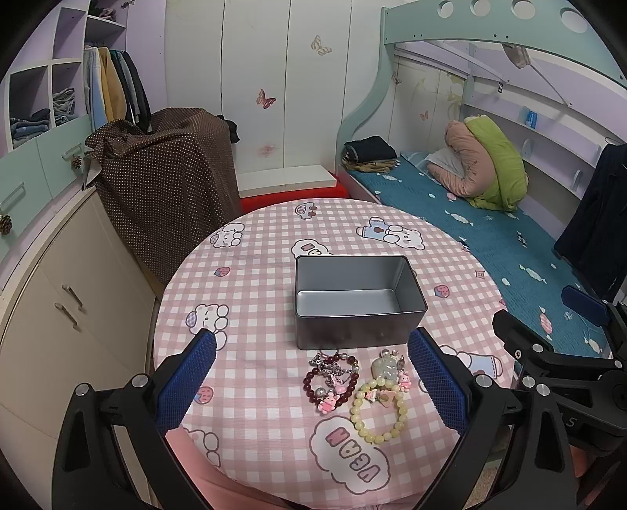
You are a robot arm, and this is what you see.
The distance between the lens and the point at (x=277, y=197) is 137 cm.
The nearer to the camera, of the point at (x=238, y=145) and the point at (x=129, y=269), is the point at (x=129, y=269).
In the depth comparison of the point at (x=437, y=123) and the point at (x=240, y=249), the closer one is the point at (x=240, y=249).
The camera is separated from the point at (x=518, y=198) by 110 cm.
